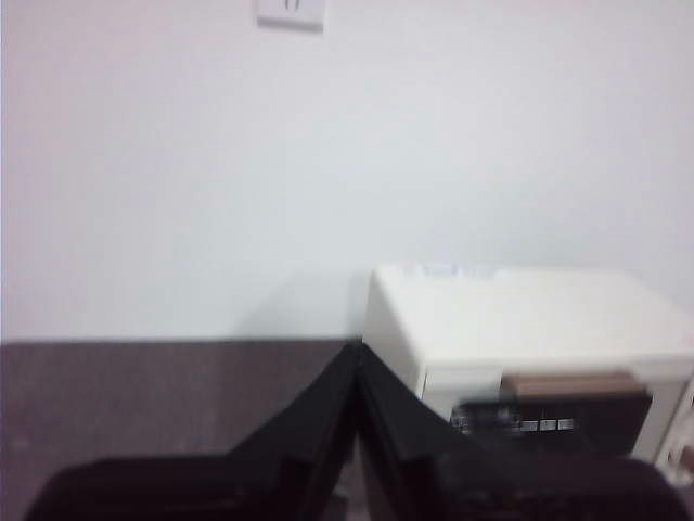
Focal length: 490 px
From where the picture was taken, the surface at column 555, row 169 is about 0.807 metres away.
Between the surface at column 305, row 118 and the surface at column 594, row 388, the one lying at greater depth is the surface at column 305, row 118.
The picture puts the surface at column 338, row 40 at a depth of 0.678 metres.
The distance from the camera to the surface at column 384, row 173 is 0.760 metres.
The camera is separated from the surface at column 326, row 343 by 0.828 metres.
